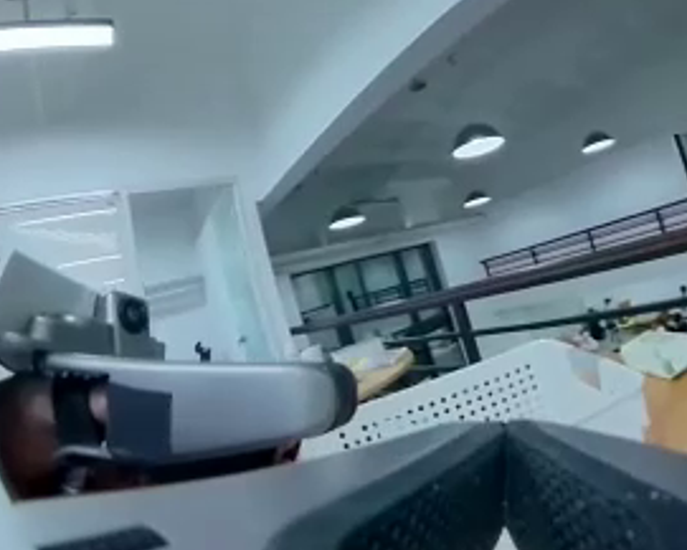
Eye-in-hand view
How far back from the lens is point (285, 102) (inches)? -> 113.8 in
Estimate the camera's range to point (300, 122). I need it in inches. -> 106.3 in
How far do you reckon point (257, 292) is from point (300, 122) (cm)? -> 149.0 cm
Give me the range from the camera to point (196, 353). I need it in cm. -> 524.2 cm
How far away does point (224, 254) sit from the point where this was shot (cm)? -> 414.1 cm
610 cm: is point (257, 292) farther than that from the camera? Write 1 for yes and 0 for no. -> 0
